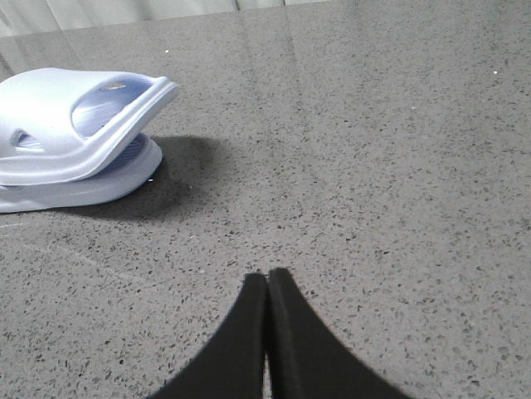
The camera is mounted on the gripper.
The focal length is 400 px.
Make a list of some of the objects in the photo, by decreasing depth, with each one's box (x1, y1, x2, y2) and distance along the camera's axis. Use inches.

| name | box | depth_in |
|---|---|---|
| white plastic object | [0, 134, 162, 213] | 12.1 |
| white plastic object | [0, 68, 178, 186] | 9.6 |

